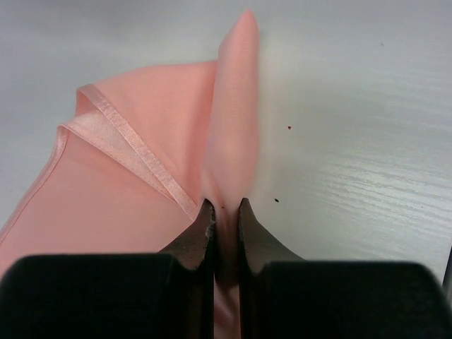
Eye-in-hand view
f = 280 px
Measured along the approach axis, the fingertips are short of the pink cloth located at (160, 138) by 57 mm.
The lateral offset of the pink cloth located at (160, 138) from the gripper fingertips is 46 mm left.
